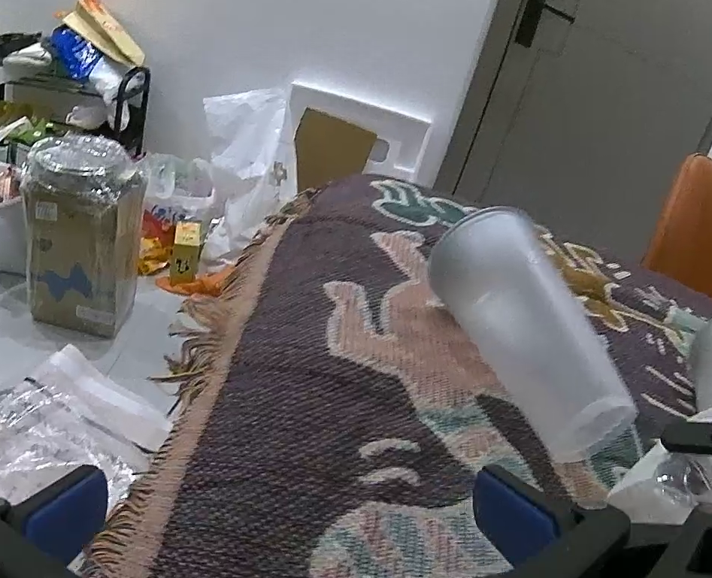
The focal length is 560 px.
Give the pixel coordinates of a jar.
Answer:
(81,241)

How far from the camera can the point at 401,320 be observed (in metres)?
0.361

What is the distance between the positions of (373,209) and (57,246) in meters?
0.959

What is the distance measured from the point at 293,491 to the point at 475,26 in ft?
5.409

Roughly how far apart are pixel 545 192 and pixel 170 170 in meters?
1.210

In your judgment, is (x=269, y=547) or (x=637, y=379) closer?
(x=269, y=547)

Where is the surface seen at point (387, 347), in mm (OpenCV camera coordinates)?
(19, 34, 328)

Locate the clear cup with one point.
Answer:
(675, 482)

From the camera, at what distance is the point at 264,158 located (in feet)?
5.222

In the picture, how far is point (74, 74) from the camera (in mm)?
1434

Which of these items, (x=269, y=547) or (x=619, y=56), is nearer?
(x=269, y=547)

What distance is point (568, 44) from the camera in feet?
5.085

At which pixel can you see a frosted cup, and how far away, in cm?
(525, 324), 30.1 cm

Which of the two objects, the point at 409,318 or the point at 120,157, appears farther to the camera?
the point at 120,157

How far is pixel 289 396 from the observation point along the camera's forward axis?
0.275m

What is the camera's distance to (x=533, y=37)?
155.4cm

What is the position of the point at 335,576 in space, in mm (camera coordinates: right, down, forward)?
(-6, 112, 199)

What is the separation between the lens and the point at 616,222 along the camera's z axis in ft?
6.021

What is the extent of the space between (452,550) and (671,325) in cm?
39.9

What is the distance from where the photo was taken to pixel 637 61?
1.545 m

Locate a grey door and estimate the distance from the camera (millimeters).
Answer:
(630, 8), 1461 millimeters
